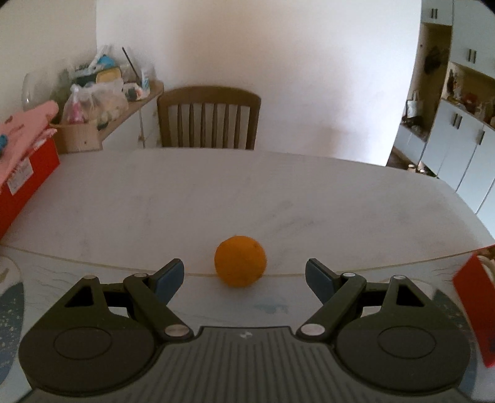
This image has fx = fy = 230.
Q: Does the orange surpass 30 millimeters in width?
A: Yes.
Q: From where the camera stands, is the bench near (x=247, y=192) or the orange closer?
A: orange
